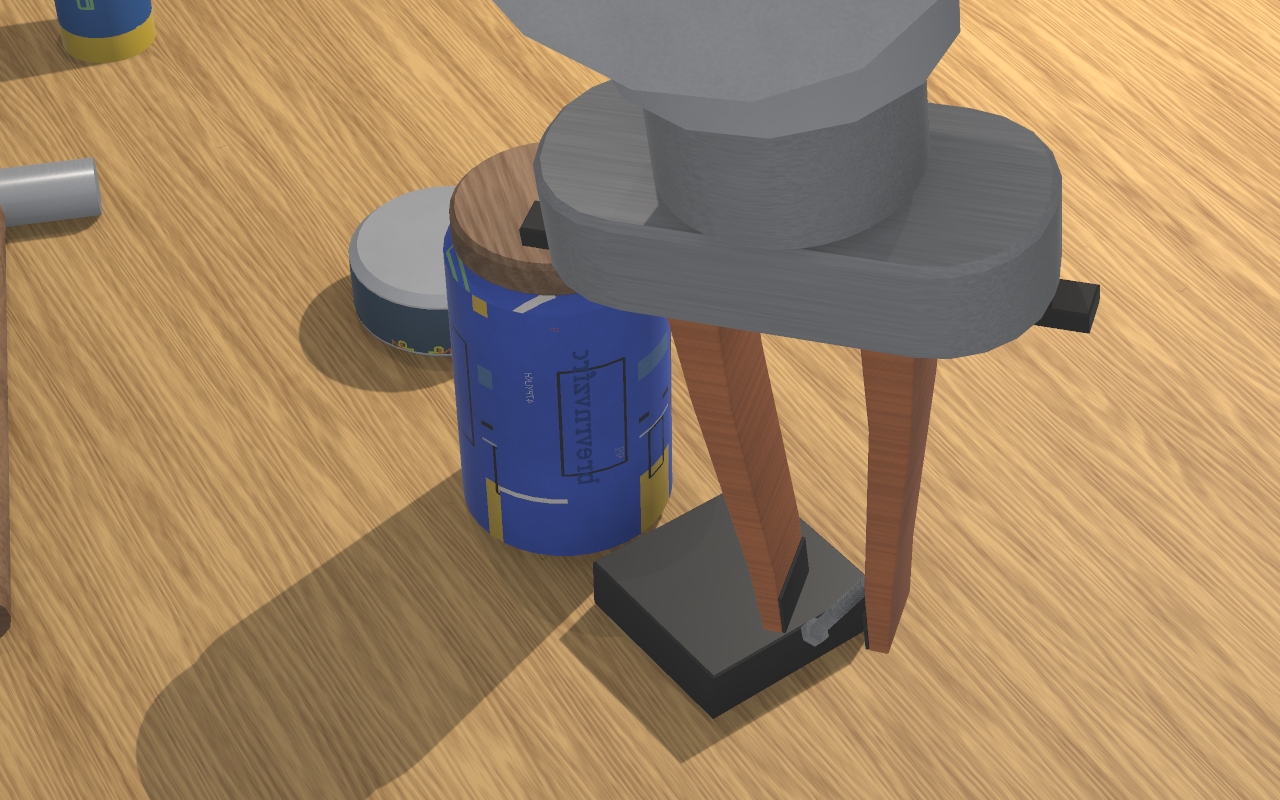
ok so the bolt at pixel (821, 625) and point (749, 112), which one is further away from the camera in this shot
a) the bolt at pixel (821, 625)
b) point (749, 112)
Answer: a) the bolt at pixel (821, 625)
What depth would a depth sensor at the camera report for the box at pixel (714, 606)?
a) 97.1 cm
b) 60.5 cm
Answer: a) 97.1 cm
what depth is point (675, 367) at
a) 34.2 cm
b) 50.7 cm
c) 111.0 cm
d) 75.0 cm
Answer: c) 111.0 cm
